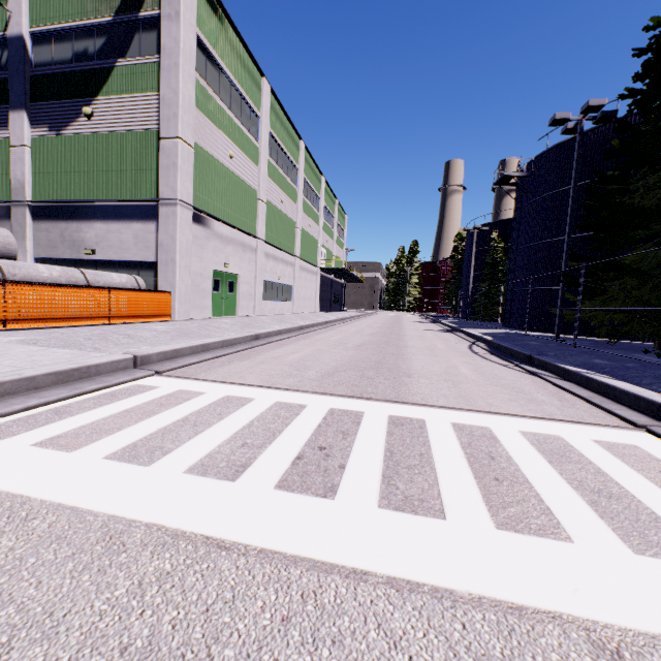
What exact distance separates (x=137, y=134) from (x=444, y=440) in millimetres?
17325

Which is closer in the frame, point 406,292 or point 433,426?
point 433,426

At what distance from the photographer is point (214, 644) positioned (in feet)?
4.01

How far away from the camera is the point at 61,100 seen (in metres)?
14.9

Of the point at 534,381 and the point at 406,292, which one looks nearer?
the point at 534,381

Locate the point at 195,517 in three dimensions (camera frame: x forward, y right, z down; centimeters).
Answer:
(192, -78, 109)

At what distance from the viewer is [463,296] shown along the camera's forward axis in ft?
152

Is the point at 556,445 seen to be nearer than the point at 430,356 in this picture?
Yes

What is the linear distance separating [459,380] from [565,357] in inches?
241

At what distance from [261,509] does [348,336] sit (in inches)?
446

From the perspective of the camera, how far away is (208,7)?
15133 millimetres

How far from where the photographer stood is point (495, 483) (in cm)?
248

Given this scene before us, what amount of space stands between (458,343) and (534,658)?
40.5ft

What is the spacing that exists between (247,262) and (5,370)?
57.3 ft

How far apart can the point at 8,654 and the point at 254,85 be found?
24928 mm

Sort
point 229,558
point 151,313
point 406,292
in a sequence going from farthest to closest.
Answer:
point 406,292 > point 151,313 > point 229,558

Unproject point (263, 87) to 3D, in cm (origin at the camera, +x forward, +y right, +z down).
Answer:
(2086, -420, -1535)

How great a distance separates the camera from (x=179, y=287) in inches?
561

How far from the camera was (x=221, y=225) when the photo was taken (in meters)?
17.5

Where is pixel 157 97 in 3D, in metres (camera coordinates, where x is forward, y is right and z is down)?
(13.93, -7.29, -9.82)

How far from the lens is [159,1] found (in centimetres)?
1361

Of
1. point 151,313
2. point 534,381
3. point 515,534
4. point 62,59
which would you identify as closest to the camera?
point 515,534

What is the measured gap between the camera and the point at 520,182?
2470 centimetres
